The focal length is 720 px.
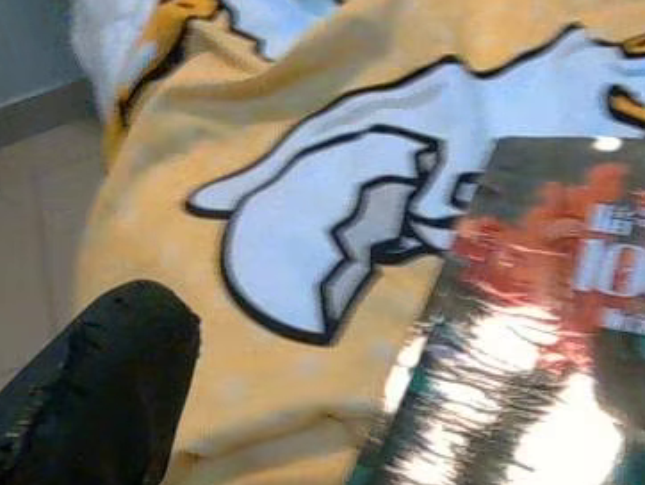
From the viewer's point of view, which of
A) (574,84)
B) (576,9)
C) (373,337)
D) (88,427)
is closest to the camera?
(88,427)

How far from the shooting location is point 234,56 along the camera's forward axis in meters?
0.415

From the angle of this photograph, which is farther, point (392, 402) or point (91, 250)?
point (91, 250)

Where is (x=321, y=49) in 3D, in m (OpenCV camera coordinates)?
(0.000, -0.105, 0.395)

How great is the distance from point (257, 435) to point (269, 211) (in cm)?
11.4

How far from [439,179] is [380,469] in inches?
5.63

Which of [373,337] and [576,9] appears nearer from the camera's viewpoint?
[373,337]

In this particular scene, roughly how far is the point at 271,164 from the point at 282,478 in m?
0.168

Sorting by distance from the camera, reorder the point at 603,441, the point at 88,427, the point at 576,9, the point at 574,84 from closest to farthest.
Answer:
the point at 88,427 → the point at 603,441 → the point at 574,84 → the point at 576,9

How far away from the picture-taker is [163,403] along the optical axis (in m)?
0.089

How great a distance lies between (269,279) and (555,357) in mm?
128

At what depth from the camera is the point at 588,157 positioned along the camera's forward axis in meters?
0.299

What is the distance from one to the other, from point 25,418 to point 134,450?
16mm

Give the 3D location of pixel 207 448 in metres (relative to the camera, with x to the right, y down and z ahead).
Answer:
(-0.044, 0.079, 0.279)

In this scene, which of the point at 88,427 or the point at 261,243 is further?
the point at 261,243

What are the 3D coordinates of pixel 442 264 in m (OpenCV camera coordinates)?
(0.050, 0.009, 0.294)

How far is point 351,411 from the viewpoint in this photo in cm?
26.6

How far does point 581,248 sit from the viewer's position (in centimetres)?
27.3

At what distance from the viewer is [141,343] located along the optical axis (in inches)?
3.38

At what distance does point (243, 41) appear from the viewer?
0.421 meters

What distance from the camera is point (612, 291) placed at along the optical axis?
0.255 m

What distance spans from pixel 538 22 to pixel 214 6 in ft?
0.624

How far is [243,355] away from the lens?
29.7 centimetres
